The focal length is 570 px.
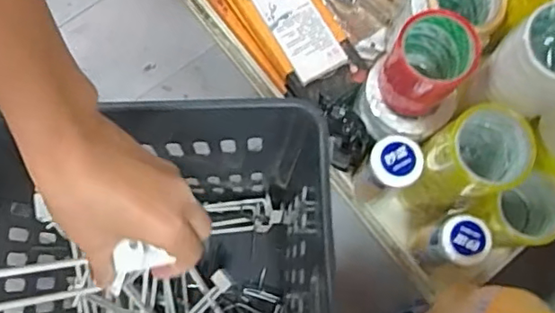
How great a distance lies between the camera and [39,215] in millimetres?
623

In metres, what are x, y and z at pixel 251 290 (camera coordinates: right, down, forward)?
(-0.039, 0.206, 0.870)

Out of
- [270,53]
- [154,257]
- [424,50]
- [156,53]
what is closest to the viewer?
[154,257]

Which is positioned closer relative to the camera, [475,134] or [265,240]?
[475,134]

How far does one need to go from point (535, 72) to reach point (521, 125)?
6.2 centimetres

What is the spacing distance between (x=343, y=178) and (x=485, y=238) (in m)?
0.26

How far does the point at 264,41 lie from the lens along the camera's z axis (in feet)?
2.75

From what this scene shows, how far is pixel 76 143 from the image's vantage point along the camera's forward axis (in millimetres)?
306

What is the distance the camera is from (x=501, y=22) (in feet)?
2.24

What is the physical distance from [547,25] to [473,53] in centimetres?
7.6

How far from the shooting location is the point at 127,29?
3.479ft

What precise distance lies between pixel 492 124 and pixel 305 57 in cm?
28.6

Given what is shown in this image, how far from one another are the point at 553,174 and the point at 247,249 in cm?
45.7

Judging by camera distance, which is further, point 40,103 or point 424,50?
point 424,50

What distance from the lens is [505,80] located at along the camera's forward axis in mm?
605

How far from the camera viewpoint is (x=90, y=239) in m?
0.34

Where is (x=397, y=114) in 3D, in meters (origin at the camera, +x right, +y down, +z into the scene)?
(0.150, -0.052, 0.710)

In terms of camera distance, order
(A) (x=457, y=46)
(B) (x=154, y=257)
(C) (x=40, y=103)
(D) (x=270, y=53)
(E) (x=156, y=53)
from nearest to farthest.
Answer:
(C) (x=40, y=103) → (B) (x=154, y=257) → (A) (x=457, y=46) → (D) (x=270, y=53) → (E) (x=156, y=53)

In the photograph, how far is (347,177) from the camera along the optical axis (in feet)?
2.84

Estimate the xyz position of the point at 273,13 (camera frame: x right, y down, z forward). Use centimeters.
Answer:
(-0.6, -20.8, 82.4)

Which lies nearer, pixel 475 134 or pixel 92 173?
pixel 92 173

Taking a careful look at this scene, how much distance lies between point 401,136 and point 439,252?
5.87 inches

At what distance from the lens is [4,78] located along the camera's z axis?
28.7 centimetres
